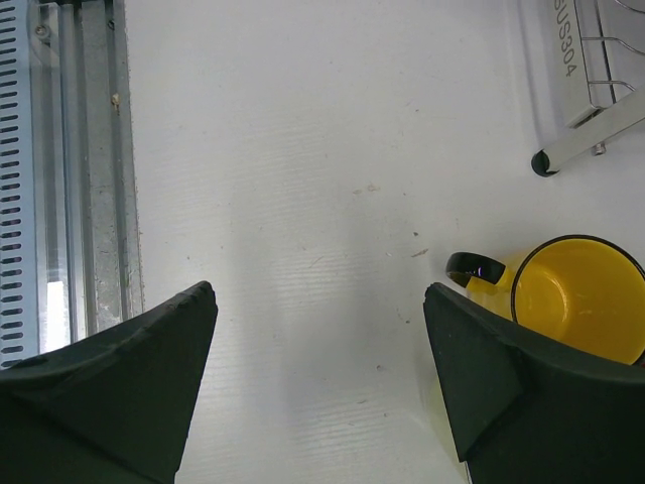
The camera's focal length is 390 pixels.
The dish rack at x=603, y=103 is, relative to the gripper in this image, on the right.
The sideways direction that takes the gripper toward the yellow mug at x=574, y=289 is right.
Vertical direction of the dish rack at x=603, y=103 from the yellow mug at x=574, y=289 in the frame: up
